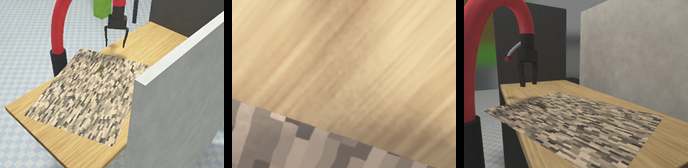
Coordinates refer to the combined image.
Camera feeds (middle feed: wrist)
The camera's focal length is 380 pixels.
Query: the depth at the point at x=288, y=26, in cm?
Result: 18.2 cm
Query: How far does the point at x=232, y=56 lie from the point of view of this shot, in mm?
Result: 188 mm
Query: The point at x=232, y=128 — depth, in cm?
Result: 20.2 cm
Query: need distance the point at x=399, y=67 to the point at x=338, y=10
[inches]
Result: 1.6 in
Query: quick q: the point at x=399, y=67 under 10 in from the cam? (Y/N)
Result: Y
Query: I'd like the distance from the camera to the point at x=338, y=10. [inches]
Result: 7.1 in
